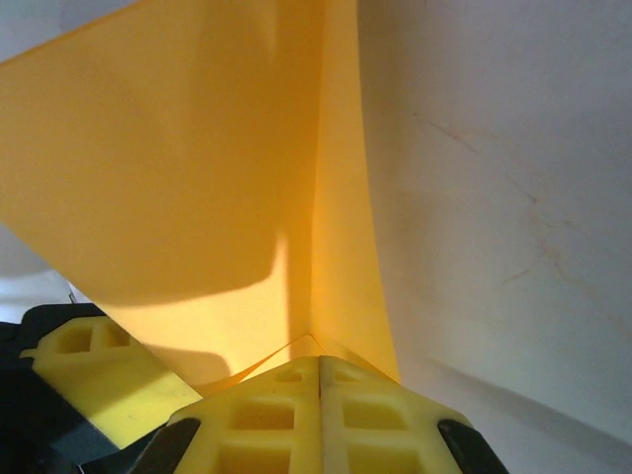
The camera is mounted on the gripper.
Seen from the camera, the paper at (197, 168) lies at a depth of 8 cm.
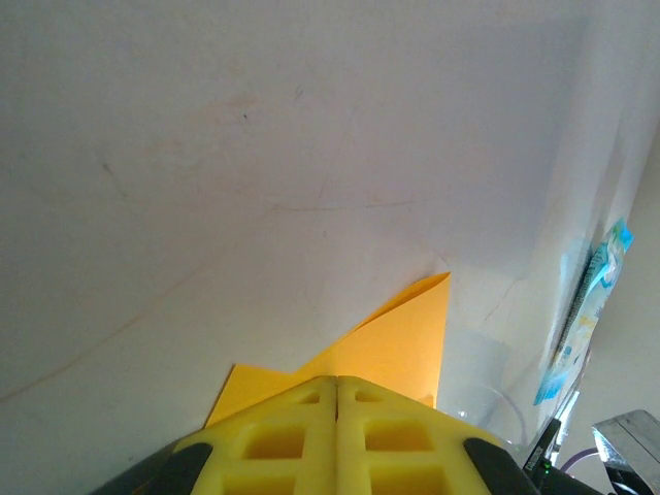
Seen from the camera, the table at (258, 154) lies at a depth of 6 cm.
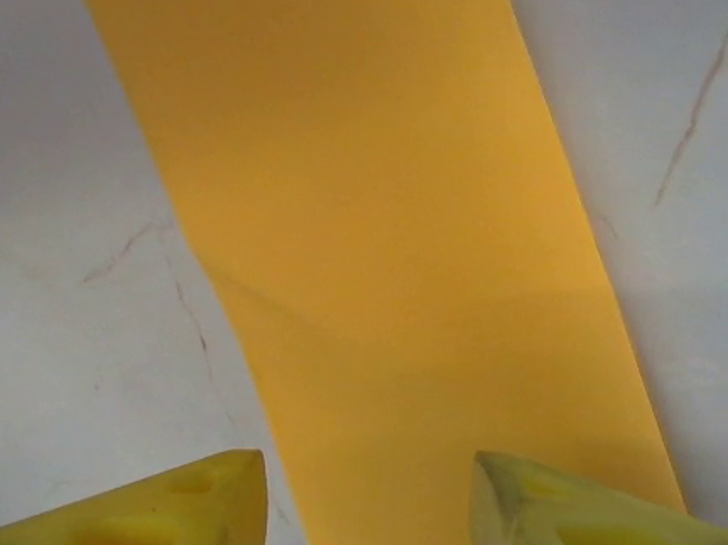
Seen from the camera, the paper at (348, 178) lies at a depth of 15 cm.
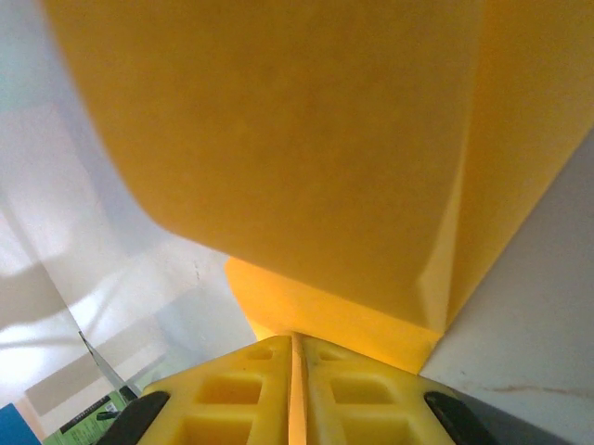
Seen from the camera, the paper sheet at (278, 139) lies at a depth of 7 cm.
